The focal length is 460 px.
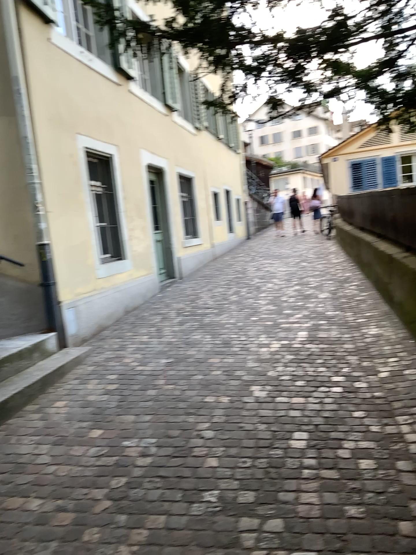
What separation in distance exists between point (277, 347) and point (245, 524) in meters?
2.45

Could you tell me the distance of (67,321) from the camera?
4859 millimetres

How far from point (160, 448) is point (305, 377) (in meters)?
1.41

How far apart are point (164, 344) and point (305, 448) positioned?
2.37 meters

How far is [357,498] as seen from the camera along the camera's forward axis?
87.7 inches

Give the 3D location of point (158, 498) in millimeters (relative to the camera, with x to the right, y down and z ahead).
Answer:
(-256, 1126, 2342)

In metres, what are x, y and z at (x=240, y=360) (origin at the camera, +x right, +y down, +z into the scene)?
(0.29, 0.76, 4.21)

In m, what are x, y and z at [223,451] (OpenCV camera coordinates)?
(0.08, 1.03, 2.74)

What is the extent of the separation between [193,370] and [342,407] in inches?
54.0

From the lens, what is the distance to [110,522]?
2.19 meters

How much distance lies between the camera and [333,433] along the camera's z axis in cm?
283

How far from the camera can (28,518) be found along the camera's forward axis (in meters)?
2.27

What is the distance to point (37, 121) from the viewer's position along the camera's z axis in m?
4.74

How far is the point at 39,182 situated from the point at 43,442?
265 cm

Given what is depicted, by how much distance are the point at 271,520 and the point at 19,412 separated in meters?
2.15

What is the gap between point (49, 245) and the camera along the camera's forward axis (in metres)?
4.71

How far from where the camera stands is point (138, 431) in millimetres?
3043

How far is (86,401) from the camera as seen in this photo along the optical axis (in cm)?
356
